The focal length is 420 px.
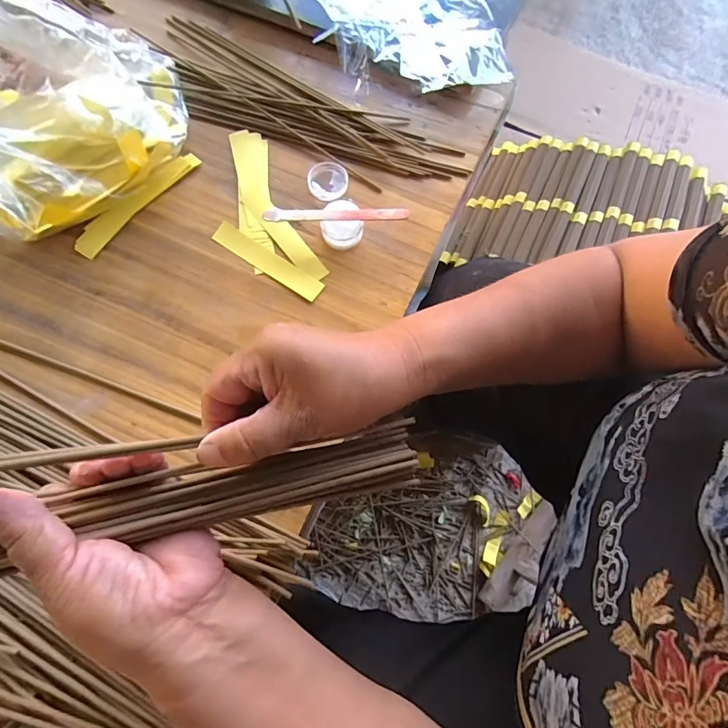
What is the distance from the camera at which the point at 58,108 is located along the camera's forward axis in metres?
0.308

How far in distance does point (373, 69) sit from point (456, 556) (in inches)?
26.77

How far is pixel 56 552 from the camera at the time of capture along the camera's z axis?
0.619 feet

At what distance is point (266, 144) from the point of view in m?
0.408

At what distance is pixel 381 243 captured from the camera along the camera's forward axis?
381mm

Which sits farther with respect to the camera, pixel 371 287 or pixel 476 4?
pixel 476 4

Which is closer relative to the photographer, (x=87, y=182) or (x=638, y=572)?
(x=638, y=572)

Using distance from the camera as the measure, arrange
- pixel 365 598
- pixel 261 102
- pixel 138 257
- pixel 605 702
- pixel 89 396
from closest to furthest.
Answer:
pixel 605 702 < pixel 89 396 < pixel 138 257 < pixel 261 102 < pixel 365 598

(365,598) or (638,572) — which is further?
(365,598)

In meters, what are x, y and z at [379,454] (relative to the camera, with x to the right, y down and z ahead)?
(0.009, 0.050, 0.236)

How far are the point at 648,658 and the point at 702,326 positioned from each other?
16.1cm

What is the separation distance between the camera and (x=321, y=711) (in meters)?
0.207

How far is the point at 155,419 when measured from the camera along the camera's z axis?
33.0cm

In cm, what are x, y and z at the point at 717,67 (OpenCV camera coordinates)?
(84.2, -70.7, 99.8)

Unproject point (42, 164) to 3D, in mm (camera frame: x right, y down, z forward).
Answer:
(-256, -159, 334)

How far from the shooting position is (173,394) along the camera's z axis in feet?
1.104

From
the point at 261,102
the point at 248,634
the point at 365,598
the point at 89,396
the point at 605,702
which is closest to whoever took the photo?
the point at 605,702

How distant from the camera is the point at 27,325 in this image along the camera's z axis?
35.1 cm

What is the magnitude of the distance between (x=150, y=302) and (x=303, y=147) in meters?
0.206

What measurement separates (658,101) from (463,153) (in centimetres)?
88.4

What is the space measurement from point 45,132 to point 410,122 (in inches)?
12.21

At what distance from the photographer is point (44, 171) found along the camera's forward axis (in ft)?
1.105

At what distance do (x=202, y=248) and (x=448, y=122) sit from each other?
271 millimetres
